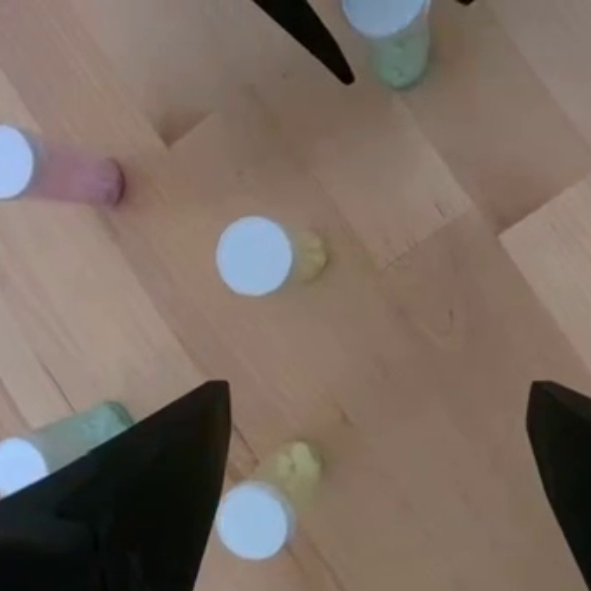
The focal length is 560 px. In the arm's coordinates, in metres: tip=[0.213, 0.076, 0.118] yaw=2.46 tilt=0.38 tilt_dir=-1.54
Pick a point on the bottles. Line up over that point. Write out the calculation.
Bottles: pixel (254, 256)
Where the gripper would land: (439, 333)
Error right in the picture: about -0.056 m
Error up in the picture: about 0.031 m
Picture right, in the arm's axes = (cos(yaw), sin(yaw)) = (cos(2.46), sin(2.46)) = (-0.777, 0.630)
Picture up, in the arm's axes = (-sin(yaw), cos(yaw)) = (-0.630, -0.777)
Move = error right * picture right + error up * picture up = -0.056 * (-0.777, 0.630) + 0.031 * (-0.630, -0.777) = (0.024, -0.059) m
Goal = tip + move = (0.213, 0.076) + (0.024, -0.059) = (0.237, 0.017) m
Length of the move = sqrt(0.024^2 + (-0.059)^2) = 0.064 m
Lined up already (within 0.02 m)? 0.064 >= 0.02, so no
